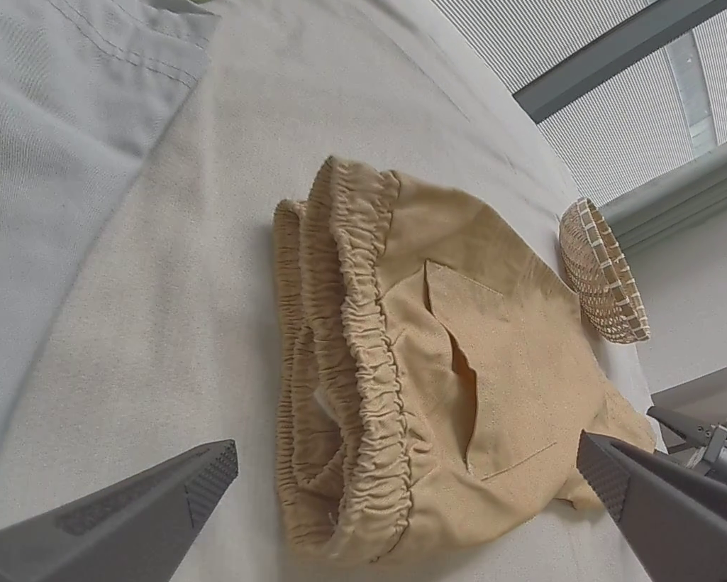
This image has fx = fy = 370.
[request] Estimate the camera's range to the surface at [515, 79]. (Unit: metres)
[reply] approx. 1.176 m
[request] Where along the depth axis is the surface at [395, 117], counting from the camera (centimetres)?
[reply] approx. 32.1 cm
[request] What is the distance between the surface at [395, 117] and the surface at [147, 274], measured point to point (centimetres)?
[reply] approx. 27.2 cm
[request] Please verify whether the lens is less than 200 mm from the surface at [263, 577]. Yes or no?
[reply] yes
